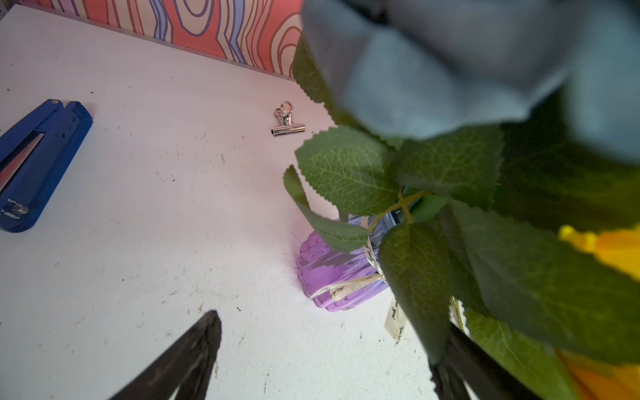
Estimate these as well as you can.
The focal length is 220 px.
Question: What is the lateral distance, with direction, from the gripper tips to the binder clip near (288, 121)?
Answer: I'd say 5.9 cm to the left.

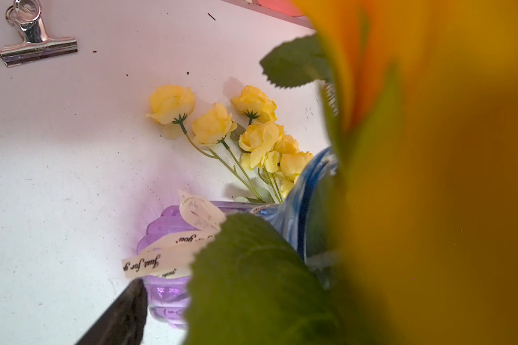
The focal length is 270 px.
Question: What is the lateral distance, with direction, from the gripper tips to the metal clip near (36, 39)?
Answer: I'd say 19.7 cm to the left.

